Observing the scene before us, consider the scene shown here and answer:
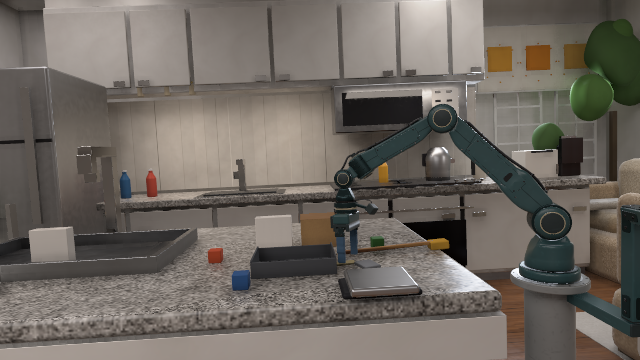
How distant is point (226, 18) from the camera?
12.284ft

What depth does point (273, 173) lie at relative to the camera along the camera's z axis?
4.113 m

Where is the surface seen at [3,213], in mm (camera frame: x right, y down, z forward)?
(-2241, 237, 2860)

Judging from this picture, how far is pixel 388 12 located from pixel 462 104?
1.111 m

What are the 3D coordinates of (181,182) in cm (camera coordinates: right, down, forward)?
(-139.8, 2.5, 407.7)

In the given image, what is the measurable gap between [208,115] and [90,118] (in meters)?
1.058

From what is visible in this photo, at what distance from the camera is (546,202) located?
3.256ft

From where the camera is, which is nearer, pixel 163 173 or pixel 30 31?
pixel 163 173

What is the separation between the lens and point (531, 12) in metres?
4.781

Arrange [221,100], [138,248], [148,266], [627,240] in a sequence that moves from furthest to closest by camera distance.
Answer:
[221,100], [138,248], [148,266], [627,240]

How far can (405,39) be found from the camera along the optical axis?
12.567 feet

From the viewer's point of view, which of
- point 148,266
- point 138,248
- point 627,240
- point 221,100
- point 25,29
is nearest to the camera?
point 627,240

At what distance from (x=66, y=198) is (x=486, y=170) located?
299.0 cm

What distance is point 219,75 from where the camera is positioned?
148.64 inches

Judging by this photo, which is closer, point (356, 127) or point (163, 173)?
point (356, 127)

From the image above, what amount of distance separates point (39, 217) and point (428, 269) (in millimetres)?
2850

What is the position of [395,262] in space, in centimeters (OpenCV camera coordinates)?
(21.8, 23.9, 116.9)

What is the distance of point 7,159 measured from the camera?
283.6cm

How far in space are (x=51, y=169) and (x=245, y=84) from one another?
1747 mm

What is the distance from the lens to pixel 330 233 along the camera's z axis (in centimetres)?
139.3

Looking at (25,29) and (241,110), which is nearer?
(241,110)

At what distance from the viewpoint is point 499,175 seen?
3.357 feet

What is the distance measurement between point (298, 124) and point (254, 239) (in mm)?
2632
